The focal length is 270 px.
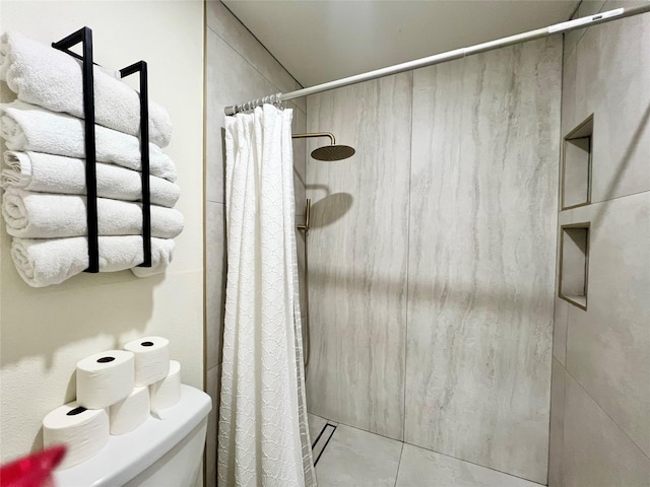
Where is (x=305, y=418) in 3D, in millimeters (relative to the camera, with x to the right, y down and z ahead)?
(-82, 728, 1117)

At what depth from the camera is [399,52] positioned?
1356mm

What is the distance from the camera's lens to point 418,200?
1438mm

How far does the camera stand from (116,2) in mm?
741

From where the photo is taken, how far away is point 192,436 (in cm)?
77

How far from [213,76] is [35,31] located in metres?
0.53

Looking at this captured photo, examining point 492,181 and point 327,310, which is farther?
point 327,310

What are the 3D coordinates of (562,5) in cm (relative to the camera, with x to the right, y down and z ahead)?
(92, -93, 105)

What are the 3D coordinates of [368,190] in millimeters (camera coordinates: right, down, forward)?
(247, -305, 1538)

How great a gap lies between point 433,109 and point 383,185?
46 centimetres

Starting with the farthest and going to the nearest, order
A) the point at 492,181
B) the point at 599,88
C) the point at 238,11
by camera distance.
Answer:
1. the point at 492,181
2. the point at 238,11
3. the point at 599,88

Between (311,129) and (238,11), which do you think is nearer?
(238,11)

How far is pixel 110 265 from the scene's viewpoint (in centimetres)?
66

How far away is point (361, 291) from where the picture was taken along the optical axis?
5.18ft

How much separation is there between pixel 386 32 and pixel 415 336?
1498 millimetres

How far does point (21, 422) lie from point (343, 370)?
1.35 m

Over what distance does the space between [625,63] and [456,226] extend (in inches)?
30.0

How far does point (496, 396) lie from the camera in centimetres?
132

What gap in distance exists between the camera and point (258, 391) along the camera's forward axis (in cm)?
102

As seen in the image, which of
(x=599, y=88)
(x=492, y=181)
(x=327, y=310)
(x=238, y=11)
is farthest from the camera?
(x=327, y=310)

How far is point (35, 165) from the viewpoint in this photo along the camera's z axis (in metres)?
0.52

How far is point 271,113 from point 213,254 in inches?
23.1
